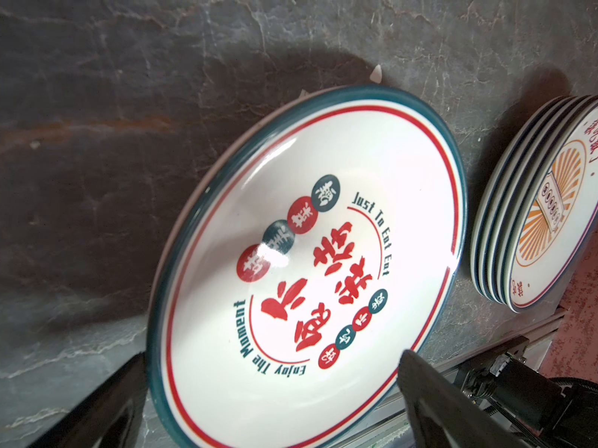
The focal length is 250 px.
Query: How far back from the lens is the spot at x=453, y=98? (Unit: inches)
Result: 7.3 in
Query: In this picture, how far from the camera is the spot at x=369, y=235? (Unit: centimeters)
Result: 16.0 cm
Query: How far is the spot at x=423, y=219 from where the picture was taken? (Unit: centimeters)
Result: 17.5 cm
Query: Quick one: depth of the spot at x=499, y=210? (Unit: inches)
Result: 8.3 in
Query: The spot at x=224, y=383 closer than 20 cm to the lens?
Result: yes
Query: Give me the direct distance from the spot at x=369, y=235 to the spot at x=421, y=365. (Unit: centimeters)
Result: 8.2 cm
